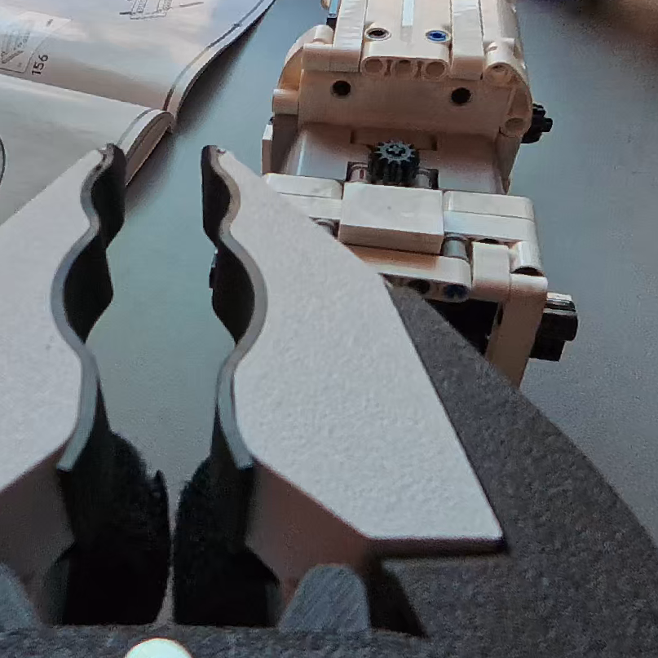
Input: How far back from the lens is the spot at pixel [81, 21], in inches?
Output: 13.3 inches.
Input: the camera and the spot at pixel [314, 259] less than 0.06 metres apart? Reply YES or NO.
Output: NO.
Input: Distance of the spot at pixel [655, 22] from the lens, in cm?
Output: Estimated at 38.4 centimetres.
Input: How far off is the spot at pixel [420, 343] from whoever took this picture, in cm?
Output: 9.3 centimetres, roughly.
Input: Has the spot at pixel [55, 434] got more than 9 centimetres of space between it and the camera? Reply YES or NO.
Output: NO.
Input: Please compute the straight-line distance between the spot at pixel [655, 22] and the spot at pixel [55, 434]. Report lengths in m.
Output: Best guess: 0.413 metres.
